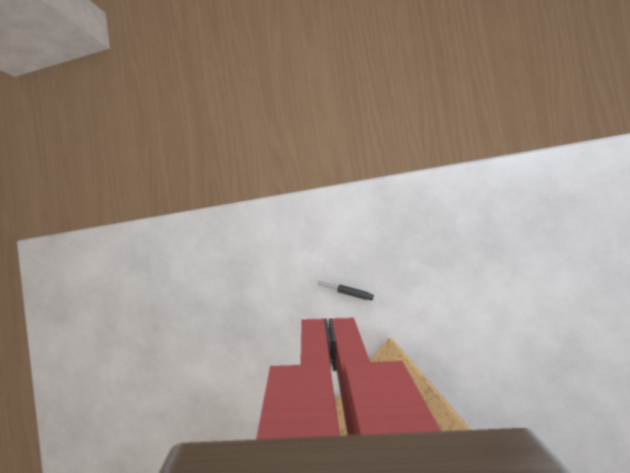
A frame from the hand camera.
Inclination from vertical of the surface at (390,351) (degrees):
45°
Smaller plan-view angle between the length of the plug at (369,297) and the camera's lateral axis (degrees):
14°
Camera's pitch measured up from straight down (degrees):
11°
